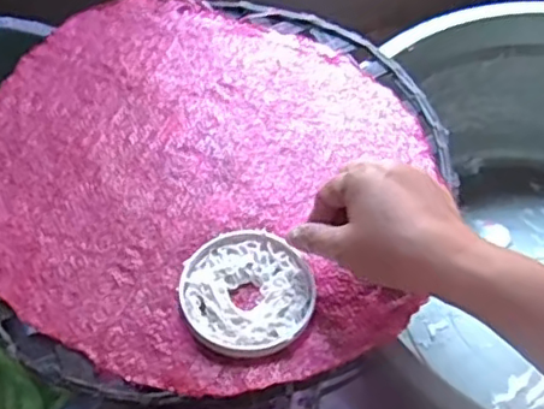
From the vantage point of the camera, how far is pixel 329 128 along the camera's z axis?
22.18 inches

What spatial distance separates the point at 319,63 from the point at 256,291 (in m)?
0.219

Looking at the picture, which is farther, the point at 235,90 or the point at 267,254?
the point at 235,90

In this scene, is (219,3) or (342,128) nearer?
(342,128)

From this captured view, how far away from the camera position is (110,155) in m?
0.541

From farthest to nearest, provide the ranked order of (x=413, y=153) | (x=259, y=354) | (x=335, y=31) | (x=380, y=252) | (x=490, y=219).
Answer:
(x=490, y=219) → (x=335, y=31) → (x=413, y=153) → (x=259, y=354) → (x=380, y=252)

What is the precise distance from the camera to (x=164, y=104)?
0.575 m

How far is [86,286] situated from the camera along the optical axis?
475 millimetres

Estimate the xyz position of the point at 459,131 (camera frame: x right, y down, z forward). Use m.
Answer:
(0.186, -0.072, 0.724)

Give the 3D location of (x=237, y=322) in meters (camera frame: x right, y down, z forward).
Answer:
(-0.022, 0.074, 0.455)

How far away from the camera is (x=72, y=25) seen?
2.000ft

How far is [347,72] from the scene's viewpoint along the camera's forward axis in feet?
1.942

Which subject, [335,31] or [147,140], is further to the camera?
[335,31]

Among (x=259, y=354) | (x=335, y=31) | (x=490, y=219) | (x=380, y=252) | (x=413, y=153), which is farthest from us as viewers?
(x=490, y=219)

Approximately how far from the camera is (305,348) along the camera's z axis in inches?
17.59

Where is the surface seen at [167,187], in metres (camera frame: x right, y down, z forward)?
(-0.076, -0.013, 0.527)

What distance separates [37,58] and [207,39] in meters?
0.140

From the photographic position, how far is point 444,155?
1.763 feet

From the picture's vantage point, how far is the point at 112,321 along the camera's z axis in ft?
1.513

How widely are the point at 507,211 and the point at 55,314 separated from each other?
0.465 m

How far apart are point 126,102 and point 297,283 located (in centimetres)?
21.1

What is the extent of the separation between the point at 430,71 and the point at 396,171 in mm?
288

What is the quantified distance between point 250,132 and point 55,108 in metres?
0.153
